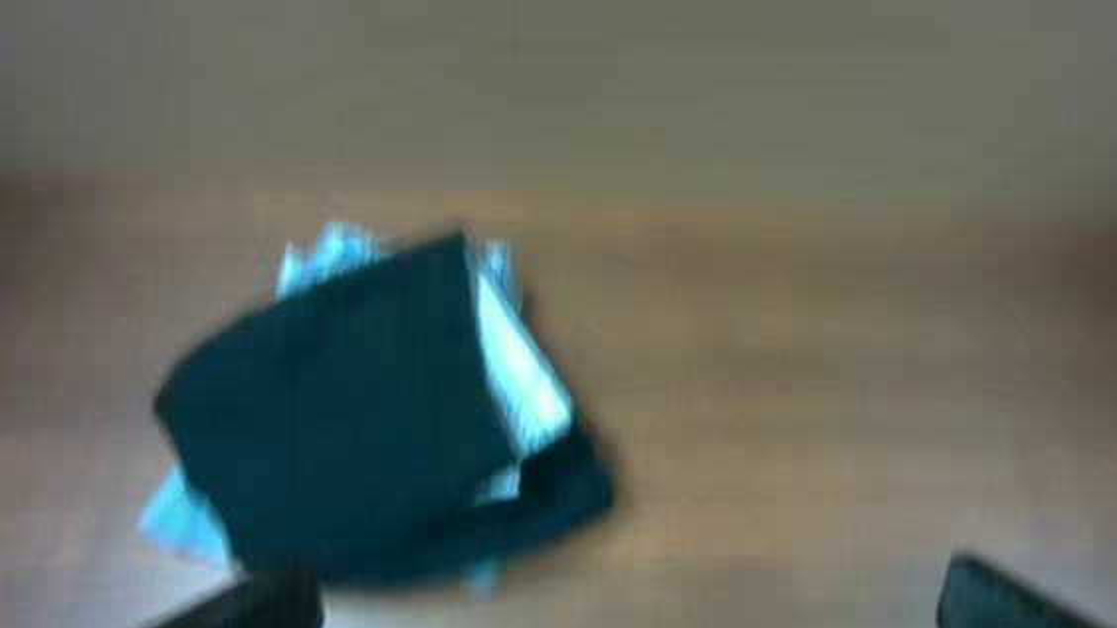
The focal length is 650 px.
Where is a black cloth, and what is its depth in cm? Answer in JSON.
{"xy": [327, 409], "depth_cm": 41.2}
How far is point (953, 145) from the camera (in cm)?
63.5
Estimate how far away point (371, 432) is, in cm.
40.7
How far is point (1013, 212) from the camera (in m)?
0.73
